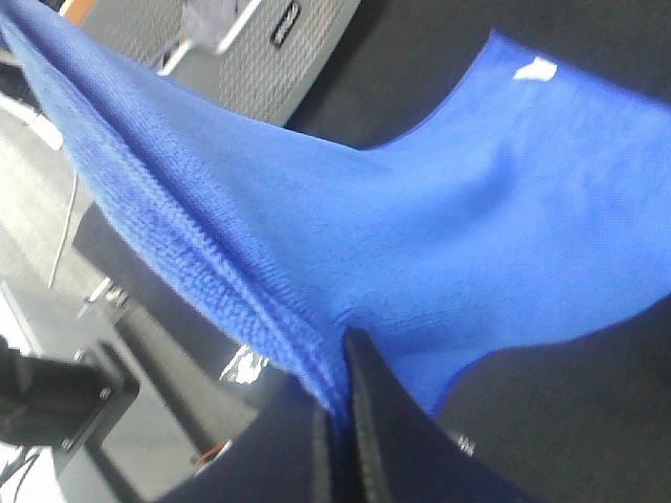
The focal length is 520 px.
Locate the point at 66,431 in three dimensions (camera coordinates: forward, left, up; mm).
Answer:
(636, 323, -238)

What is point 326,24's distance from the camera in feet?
2.093

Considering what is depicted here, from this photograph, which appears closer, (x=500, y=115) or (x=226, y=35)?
(x=500, y=115)

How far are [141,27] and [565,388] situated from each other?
2.613ft

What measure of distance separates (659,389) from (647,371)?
1.5cm

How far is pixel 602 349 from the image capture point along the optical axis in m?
0.435

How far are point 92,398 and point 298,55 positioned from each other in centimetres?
48.5

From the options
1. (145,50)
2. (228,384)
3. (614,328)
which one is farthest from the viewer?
(145,50)

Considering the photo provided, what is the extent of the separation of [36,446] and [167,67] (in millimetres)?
510

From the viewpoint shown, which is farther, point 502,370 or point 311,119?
point 311,119

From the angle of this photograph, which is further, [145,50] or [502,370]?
[145,50]

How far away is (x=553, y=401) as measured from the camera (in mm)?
437

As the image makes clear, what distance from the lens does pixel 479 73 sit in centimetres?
56.1

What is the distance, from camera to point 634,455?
1.322 feet

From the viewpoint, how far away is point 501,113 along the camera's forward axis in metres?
0.524

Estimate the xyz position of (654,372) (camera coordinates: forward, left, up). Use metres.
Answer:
(0.416, -0.250, -0.109)

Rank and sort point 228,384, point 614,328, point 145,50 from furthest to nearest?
point 145,50
point 228,384
point 614,328

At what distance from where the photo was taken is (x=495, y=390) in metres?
0.457

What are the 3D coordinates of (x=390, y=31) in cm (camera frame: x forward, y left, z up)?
(63.6, -6.6, 24.3)

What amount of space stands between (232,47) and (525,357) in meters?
0.517

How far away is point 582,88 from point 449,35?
0.545ft

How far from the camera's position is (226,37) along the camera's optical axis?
701 millimetres

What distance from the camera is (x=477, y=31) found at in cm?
58.8
